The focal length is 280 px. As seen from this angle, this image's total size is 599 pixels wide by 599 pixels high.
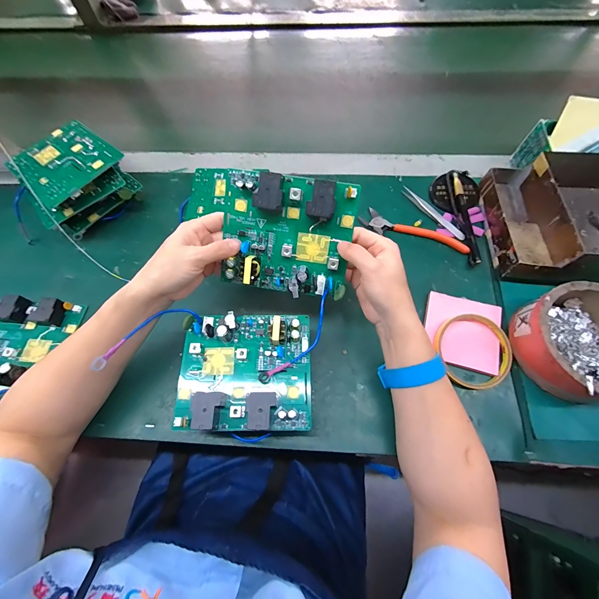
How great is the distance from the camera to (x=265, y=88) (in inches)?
21.14

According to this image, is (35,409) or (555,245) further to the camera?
(555,245)

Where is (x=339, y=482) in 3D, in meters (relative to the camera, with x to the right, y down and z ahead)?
(0.066, 0.302, 0.468)

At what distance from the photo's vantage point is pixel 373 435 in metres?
0.31

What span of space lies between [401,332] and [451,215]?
0.813 feet

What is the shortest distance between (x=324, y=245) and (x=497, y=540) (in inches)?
11.59

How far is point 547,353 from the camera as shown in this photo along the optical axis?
28.9 centimetres

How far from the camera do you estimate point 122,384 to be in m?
0.34

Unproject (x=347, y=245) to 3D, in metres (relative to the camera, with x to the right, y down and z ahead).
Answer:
(0.046, -0.052, 0.275)

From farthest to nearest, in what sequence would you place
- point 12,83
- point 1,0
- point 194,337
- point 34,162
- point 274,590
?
point 1,0
point 12,83
point 34,162
point 194,337
point 274,590

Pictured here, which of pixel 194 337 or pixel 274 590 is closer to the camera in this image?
pixel 274 590

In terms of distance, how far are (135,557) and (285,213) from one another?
318 millimetres

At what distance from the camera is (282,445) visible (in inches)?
12.13

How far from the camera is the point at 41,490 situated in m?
0.23

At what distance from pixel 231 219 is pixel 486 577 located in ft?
1.18

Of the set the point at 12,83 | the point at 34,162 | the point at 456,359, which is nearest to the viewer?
the point at 456,359

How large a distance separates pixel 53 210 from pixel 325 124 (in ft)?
1.47

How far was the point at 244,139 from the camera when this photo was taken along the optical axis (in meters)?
0.50

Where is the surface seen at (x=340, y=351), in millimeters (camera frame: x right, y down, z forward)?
(50, 63, 346)

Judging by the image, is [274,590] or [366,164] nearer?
[274,590]

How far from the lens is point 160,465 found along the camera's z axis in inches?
18.35

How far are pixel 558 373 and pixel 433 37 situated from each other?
0.71 meters

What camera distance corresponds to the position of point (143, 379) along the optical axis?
33.9cm
